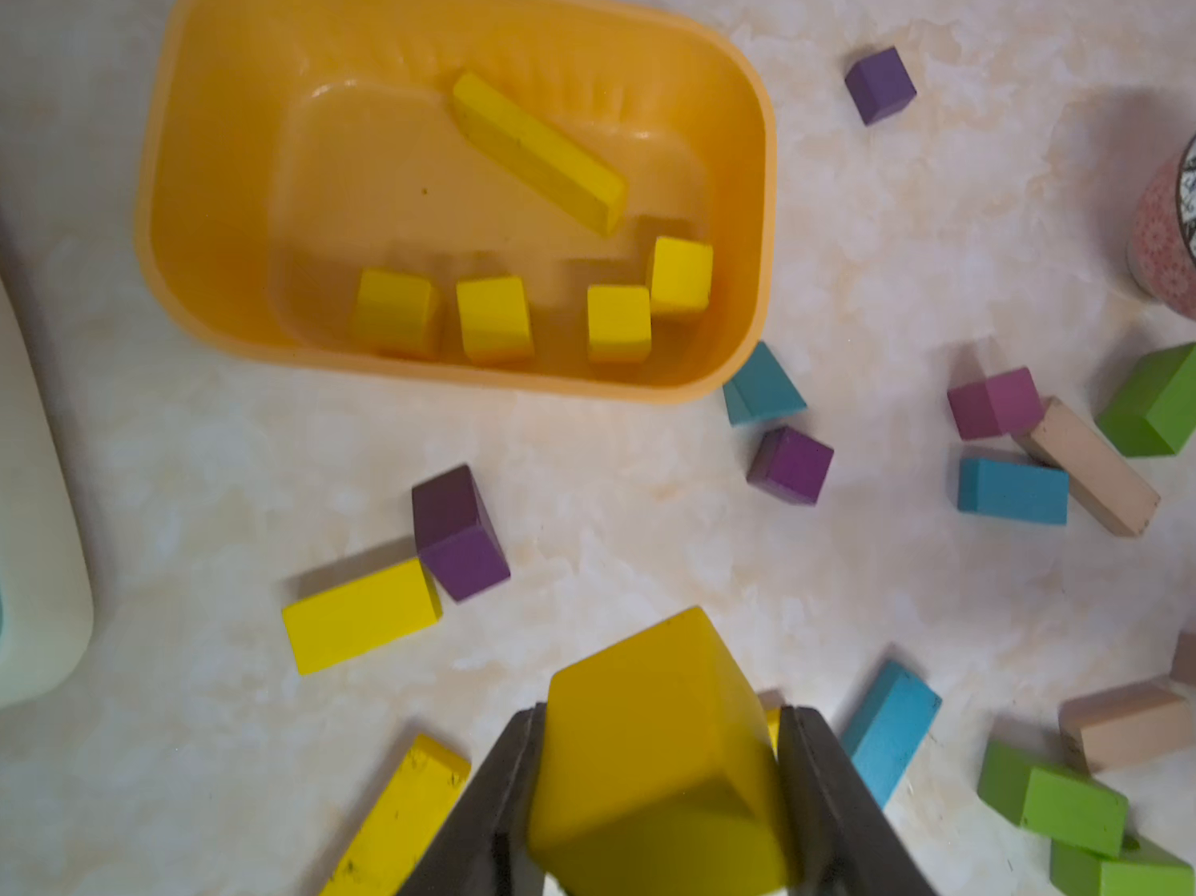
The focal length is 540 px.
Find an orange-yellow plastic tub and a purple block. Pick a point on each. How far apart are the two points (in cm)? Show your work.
Orange-yellow plastic tub: at (312, 171), depth ≈ 26.4 cm
Purple block: at (452, 525), depth ≈ 24.2 cm
Difference across the image ≈ 17.7 cm
Depth difference = 26.4 - 24.2 = 2.2 cm
Distance = √(difference across the image² + depth difference²) = √(17.7² + 2.2²) = 17.8 cm
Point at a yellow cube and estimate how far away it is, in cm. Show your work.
Location: (388, 605)
Opposite edges: (349, 583), (374, 648)
Size in pixels = √((374 - 349)² + (648 - 583)²) = 70 px
Real size ≈ 3.0 cm
Distance from the camera = focal length · real size / size in pixels = 540 · 3.0 / 70 = 23.1 cm
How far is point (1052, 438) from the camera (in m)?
0.313
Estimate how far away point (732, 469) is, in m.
0.293
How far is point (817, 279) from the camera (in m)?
0.312
